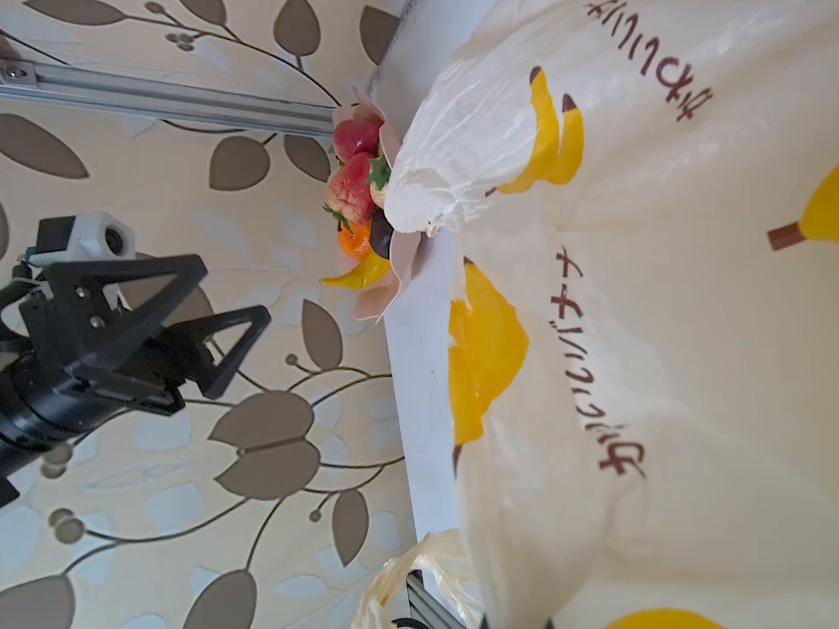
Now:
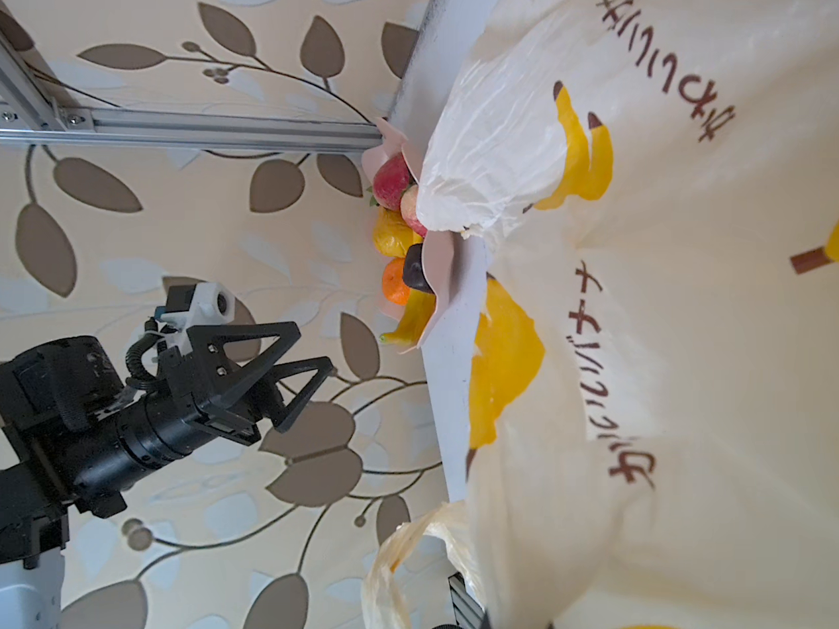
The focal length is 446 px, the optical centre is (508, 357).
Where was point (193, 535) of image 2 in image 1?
[130, 527]
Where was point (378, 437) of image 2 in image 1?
[338, 430]
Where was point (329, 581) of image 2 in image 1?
[280, 578]
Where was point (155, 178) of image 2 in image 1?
[104, 145]
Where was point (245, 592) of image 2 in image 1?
[187, 590]
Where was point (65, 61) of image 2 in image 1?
[9, 8]
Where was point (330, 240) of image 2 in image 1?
[294, 224]
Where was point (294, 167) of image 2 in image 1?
[259, 146]
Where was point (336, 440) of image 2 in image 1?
[293, 431]
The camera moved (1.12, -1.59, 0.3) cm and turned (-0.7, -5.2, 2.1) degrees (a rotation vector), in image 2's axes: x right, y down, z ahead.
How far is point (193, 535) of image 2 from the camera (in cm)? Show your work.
Same point in image 1: (130, 527)
Lens distortion: small, but non-square pixels can throw off triangulation
Depth ≈ 65.7 cm
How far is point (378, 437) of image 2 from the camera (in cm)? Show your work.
Same point in image 1: (338, 430)
Lens distortion: small
Corrected for the turn = (338, 430) rotated by (0.7, 5.2, -2.1) degrees = (386, 428)
Disparity in y = 428 − 437 = -9 px, too small to triangulate
Depth ≈ 79.6 cm
